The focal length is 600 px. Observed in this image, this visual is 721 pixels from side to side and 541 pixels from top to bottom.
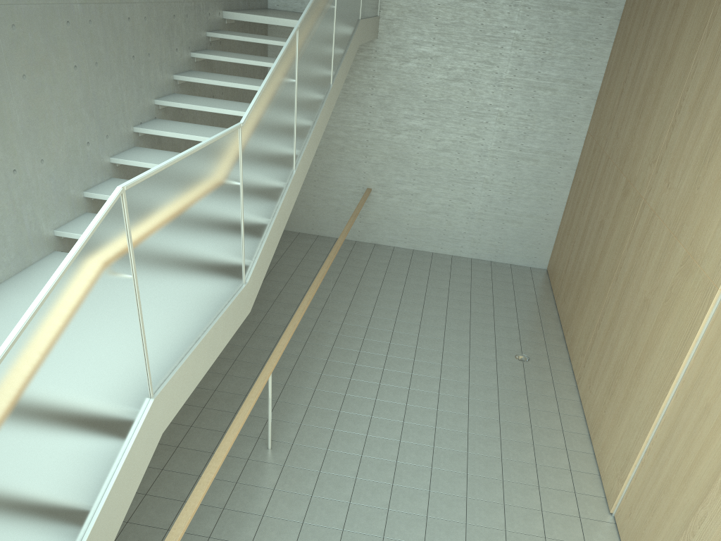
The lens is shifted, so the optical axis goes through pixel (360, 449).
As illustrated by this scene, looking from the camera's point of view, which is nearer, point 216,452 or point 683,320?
point 216,452

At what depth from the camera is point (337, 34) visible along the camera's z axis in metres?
5.83

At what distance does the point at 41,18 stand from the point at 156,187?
95.6 inches

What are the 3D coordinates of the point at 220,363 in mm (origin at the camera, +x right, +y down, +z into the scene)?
(-1521, -941, 6509)

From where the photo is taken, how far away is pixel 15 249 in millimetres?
4103

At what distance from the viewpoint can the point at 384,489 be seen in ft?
16.8

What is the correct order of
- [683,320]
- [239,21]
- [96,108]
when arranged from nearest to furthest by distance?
[683,320] < [96,108] < [239,21]

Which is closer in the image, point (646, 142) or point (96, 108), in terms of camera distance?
point (96, 108)

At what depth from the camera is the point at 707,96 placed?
15.2 ft

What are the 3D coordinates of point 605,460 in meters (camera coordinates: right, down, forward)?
(2.25, 0.10, 5.50)

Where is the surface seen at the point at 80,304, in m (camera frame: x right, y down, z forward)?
(-1.06, -0.55, 2.26)

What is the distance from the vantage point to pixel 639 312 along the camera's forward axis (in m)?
5.27

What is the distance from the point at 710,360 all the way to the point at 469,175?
20.9ft

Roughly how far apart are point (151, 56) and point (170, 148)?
835mm

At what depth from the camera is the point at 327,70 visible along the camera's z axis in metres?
5.65

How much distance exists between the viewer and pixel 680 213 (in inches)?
187

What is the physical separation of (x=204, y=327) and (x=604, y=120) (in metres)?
6.74

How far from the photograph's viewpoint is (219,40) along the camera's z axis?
6.85 meters

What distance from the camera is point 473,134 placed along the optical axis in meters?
8.80

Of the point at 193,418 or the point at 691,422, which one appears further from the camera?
the point at 193,418

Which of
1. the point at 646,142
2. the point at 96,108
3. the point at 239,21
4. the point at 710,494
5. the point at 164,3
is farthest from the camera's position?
the point at 239,21

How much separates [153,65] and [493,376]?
180 inches

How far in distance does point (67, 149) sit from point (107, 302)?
285cm
